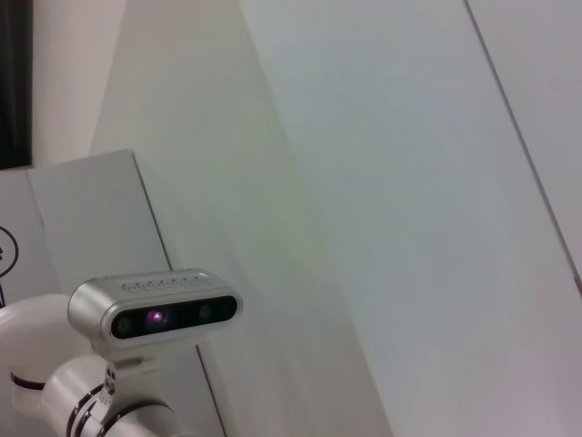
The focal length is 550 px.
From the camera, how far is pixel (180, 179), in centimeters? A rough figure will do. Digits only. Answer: 142
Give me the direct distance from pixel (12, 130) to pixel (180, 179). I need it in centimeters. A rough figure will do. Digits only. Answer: 198
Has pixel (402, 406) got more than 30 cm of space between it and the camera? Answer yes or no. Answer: Yes.
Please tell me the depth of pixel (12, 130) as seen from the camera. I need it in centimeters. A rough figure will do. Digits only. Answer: 295
